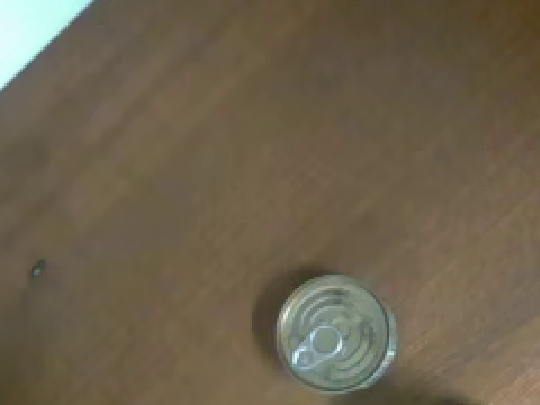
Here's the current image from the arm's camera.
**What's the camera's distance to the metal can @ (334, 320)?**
~47.3 cm.

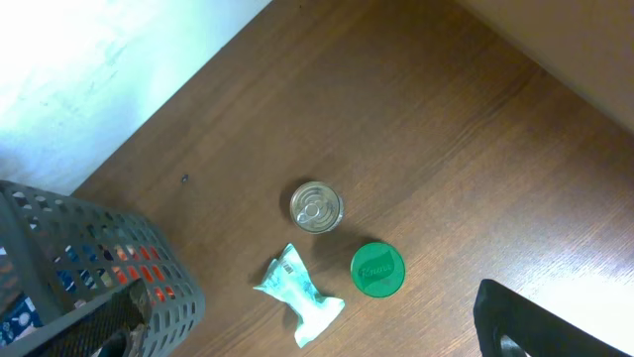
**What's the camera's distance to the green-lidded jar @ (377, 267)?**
~38.8 cm.

